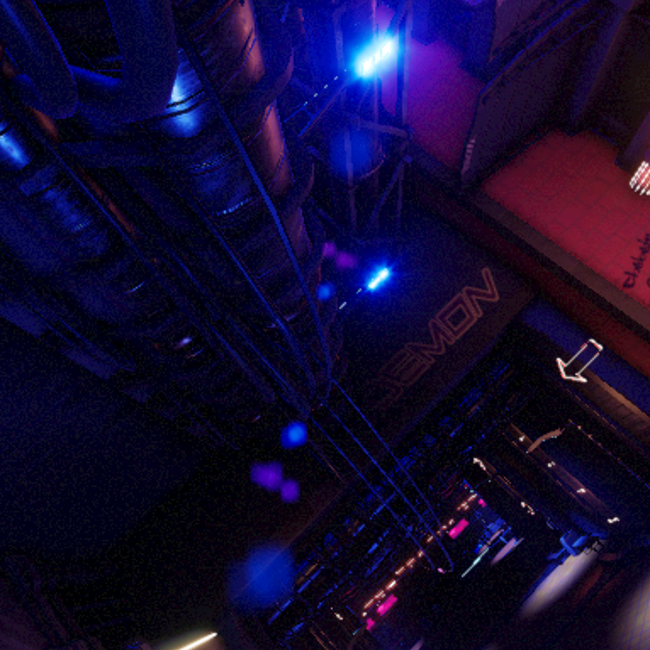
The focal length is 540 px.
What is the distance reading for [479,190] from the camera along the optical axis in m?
16.7

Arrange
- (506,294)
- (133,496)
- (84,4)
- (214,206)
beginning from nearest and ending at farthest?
(84,4) → (214,206) → (133,496) → (506,294)

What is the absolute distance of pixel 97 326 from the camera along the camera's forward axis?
23.1ft

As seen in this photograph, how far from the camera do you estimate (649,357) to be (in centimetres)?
1556

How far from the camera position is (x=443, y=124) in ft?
59.0

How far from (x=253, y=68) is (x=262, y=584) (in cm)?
1660

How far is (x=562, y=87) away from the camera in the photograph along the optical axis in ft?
53.3

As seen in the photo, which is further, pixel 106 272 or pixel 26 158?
pixel 106 272

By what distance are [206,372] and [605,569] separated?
22373 mm

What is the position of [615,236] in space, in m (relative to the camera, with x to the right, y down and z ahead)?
(8.24, -2.46, 15.82)

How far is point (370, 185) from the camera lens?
15366mm

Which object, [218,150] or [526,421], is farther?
[526,421]

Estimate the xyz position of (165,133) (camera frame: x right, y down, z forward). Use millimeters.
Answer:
(-1306, -1551, 4490)

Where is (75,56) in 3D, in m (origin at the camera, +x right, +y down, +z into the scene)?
(-1.62, -1.73, 3.59)

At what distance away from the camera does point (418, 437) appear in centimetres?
2034

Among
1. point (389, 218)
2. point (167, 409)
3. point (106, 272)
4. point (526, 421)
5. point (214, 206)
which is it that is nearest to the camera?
point (214, 206)

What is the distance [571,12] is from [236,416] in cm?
1246

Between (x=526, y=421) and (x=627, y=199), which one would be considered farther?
(x=526, y=421)

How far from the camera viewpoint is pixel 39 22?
2368mm

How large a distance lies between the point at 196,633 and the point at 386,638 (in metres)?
52.6

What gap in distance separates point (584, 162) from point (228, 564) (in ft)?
52.1

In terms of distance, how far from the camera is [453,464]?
2043 centimetres

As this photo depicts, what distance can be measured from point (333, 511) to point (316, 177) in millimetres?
11103
